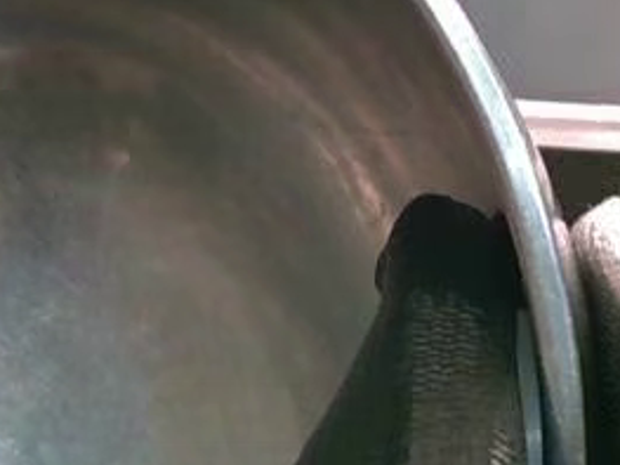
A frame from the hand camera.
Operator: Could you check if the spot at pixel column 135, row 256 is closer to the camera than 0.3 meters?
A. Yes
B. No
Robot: A
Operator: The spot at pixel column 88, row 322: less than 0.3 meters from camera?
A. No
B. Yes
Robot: B
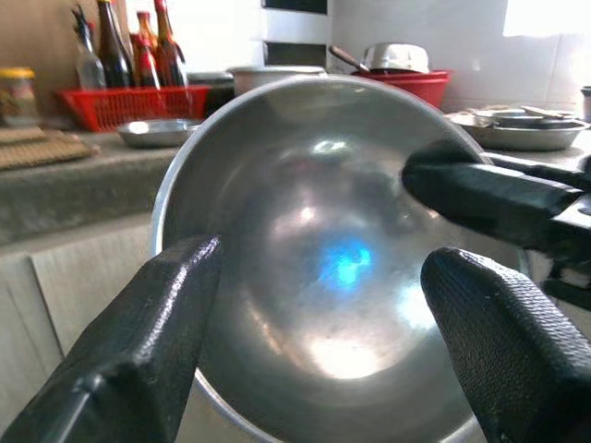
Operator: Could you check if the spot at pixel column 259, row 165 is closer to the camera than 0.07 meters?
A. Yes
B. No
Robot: B
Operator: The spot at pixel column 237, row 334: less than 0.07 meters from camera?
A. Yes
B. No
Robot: B
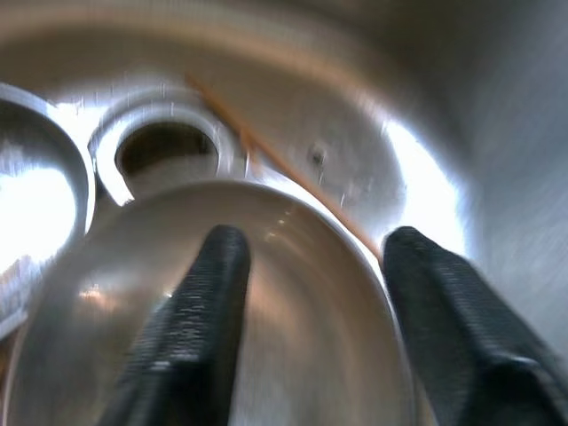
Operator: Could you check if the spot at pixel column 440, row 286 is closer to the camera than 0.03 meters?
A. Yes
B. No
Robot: B
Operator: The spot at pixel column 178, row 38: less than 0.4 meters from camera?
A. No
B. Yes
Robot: B
